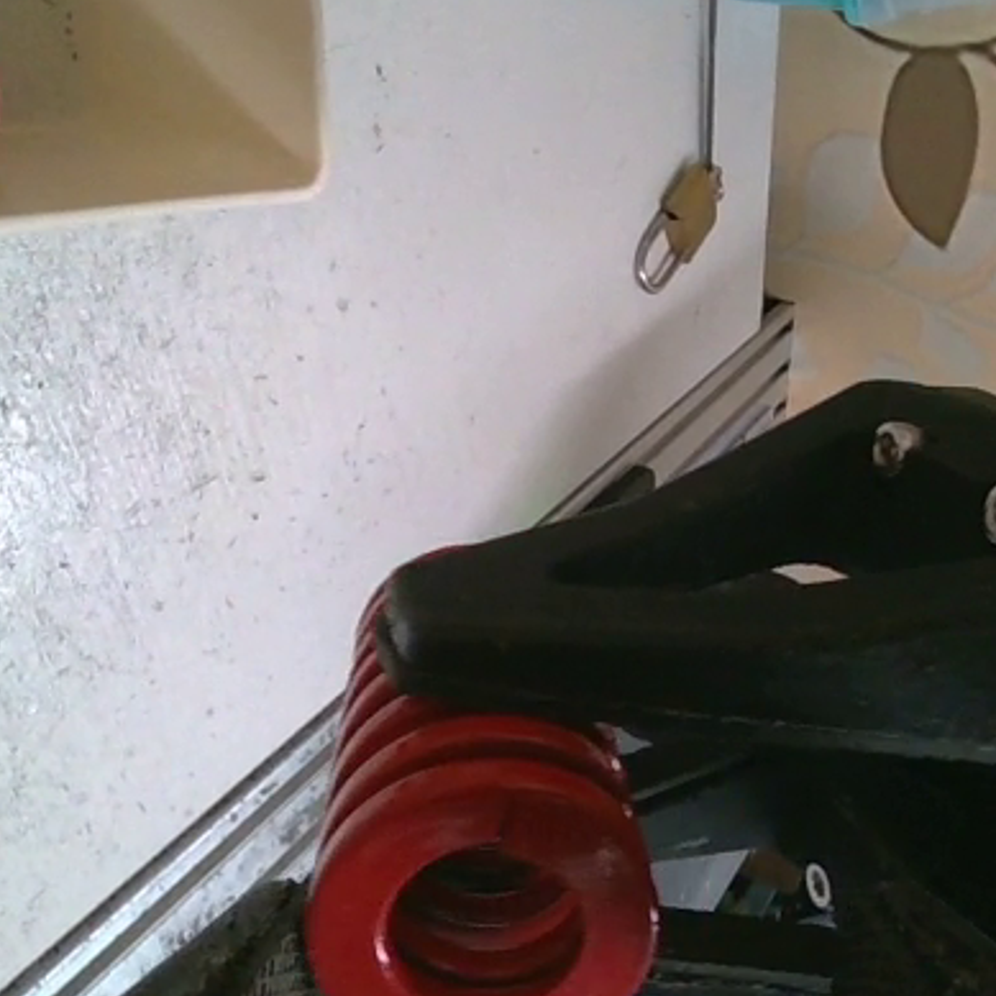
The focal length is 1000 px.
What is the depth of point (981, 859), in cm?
11.3
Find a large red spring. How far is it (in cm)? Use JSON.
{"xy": [482, 905], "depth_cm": 8.4}
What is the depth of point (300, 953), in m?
0.09
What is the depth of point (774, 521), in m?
0.12
